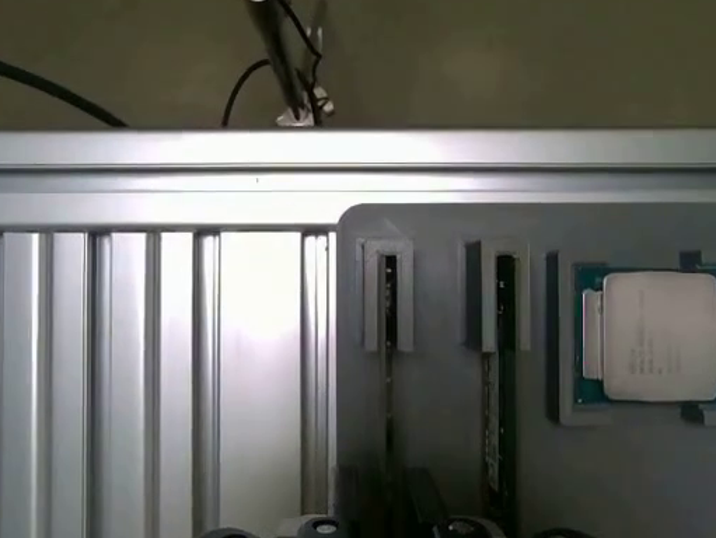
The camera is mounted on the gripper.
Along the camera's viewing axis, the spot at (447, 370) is 7.6 in out.
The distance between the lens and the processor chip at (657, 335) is 7.1 in.
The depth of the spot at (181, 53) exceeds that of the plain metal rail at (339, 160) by 34.0 in.
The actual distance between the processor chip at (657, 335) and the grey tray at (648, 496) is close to 2.3 in.
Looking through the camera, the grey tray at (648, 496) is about 7.6 in away.
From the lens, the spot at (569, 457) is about 7.6 in away.
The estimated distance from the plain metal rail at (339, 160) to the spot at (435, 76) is 37.4 in.
